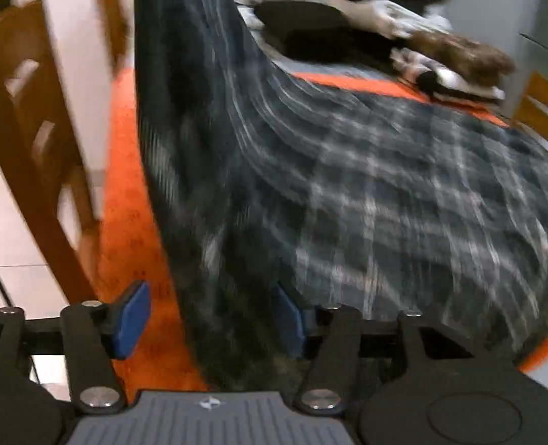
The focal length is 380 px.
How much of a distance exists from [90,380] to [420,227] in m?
0.321

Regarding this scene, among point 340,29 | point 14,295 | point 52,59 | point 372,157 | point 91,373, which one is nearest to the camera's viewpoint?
point 91,373

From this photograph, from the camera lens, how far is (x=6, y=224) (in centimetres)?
122.7

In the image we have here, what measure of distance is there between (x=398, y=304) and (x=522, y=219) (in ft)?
0.845

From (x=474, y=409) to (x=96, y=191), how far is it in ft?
5.295

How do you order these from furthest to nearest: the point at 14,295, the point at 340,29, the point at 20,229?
1. the point at 20,229
2. the point at 14,295
3. the point at 340,29

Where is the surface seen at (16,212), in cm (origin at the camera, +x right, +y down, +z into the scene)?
(-105.0, -2.8, 128.6)

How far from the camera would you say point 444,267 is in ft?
0.957

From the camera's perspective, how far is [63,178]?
0.553 metres

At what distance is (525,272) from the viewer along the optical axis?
0.316 meters

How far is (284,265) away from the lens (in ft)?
0.844

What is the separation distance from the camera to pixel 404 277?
0.274 m

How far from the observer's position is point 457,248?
315mm

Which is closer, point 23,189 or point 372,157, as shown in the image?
point 23,189

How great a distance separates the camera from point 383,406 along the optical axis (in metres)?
0.057

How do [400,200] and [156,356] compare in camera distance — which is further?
[400,200]

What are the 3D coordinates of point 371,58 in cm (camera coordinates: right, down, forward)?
(26.0, -40.5, 86.8)

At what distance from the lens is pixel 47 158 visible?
49.7 cm

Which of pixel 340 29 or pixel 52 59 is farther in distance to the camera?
pixel 340 29

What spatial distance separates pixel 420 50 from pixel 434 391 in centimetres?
84.1

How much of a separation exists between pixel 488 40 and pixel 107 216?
5.815 feet

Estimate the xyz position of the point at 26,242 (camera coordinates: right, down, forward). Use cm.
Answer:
(-91.2, 9.0, 118.3)

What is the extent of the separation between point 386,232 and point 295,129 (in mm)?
176
